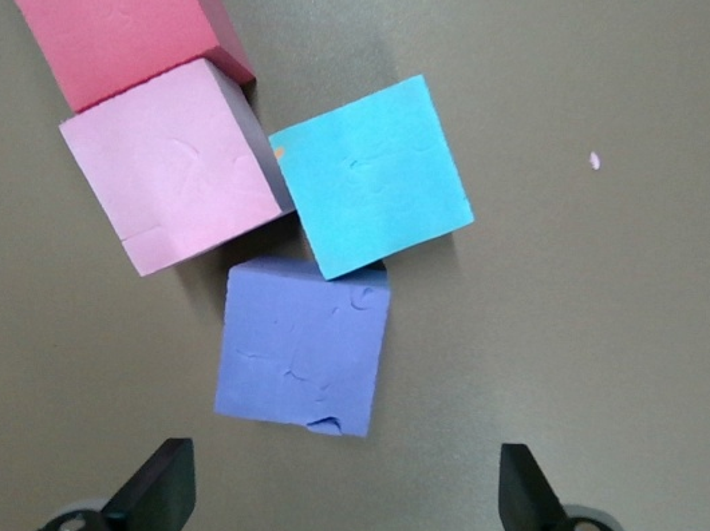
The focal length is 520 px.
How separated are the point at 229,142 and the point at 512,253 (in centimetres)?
14.4

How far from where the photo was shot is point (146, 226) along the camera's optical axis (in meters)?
0.20

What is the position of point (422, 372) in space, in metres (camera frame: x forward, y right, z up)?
(0.263, 0.035, -0.055)

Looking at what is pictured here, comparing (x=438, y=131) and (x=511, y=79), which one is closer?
(x=438, y=131)

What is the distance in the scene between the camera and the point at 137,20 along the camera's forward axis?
0.620 feet

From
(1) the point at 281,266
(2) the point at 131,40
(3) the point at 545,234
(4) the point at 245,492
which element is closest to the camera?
(2) the point at 131,40

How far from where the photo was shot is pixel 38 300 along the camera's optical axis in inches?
10.37

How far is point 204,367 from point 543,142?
0.662 feet

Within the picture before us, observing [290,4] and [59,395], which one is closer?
[290,4]

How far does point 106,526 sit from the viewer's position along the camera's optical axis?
10.7cm

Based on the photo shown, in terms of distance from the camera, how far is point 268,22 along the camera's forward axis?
244 mm

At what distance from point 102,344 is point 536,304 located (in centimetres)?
21.9

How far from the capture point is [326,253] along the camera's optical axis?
19.9cm

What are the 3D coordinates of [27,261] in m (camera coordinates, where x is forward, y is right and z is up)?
(0.261, -0.160, 0.002)

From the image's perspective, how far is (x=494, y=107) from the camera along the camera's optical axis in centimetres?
24.6

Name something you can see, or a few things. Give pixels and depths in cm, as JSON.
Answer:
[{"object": "purple block", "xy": [300, 347], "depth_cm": 20.4}]

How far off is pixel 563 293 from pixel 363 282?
0.372 ft

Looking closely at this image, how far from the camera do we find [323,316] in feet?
0.67
